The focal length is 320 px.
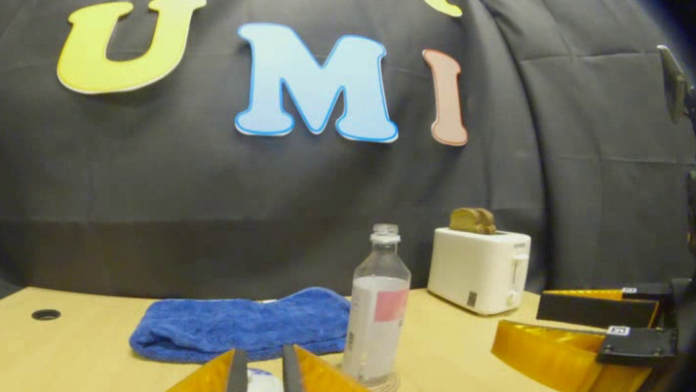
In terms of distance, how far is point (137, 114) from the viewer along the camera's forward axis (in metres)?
0.52

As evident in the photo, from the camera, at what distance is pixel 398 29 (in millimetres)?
753

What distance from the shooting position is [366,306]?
12.06 inches

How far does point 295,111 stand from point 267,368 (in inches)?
21.80

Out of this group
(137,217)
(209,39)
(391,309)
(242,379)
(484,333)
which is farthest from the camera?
(209,39)

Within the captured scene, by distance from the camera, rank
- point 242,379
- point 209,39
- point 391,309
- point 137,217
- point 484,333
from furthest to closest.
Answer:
point 209,39 > point 137,217 > point 484,333 > point 391,309 > point 242,379

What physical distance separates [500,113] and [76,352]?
1.18 metres

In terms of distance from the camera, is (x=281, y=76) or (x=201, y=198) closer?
(x=201, y=198)

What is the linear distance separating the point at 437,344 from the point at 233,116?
612mm

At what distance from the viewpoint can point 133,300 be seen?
499 mm

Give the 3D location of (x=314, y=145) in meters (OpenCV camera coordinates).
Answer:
(-0.068, -0.121, 0.654)

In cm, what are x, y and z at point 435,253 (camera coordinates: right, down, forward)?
(21.1, 14.5, 70.8)

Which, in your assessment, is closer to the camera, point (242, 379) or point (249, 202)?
point (242, 379)

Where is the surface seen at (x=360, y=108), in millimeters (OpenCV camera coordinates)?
(36, -225, 693)

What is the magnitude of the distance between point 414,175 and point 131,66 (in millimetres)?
704

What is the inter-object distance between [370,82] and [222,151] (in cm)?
39.3

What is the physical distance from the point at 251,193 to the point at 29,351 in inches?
20.80

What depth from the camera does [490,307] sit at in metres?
0.54

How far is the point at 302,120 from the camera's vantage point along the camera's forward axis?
0.65m

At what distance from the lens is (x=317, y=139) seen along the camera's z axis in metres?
0.66

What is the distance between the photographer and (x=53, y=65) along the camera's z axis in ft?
1.36

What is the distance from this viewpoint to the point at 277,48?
636mm

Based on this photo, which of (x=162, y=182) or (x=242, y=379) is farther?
(x=162, y=182)
